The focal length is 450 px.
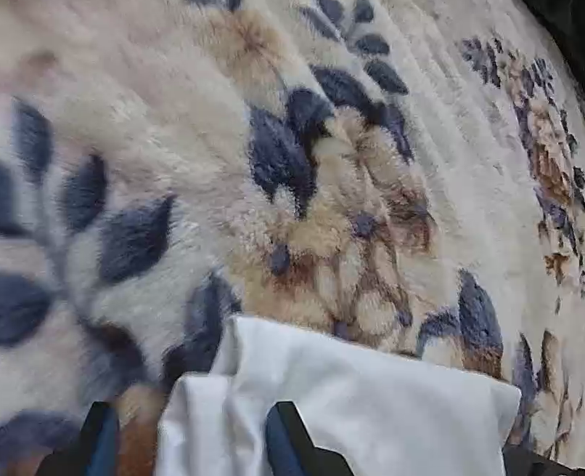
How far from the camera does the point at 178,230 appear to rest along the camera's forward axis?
0.131 metres

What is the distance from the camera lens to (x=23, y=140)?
0.107m

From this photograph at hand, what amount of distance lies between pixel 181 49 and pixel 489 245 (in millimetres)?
196

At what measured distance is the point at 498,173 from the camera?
0.863 feet

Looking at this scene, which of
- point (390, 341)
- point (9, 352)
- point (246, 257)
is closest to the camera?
point (9, 352)

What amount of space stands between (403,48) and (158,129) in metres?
0.159

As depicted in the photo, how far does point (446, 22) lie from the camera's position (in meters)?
0.266

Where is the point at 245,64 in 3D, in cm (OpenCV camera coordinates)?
(-1.5, -6.8, 15.9)

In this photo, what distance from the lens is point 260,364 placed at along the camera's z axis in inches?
4.71

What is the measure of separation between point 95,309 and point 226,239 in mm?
49

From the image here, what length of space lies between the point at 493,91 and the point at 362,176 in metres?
0.178

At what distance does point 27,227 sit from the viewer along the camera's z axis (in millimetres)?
104

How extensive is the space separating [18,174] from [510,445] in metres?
0.274

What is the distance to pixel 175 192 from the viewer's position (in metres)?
0.133

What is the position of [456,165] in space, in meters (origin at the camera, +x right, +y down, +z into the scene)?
(0.094, -0.042, 0.232)

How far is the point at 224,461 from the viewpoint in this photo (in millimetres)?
107

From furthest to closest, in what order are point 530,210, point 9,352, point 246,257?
point 530,210
point 246,257
point 9,352

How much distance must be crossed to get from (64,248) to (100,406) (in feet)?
0.152

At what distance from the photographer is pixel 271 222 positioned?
15.3cm

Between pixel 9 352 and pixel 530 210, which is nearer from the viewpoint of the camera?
pixel 9 352

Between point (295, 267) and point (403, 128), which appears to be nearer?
point (295, 267)

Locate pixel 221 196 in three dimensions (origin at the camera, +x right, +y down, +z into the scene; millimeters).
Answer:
(-24, -14, 142)

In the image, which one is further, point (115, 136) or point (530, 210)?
point (530, 210)
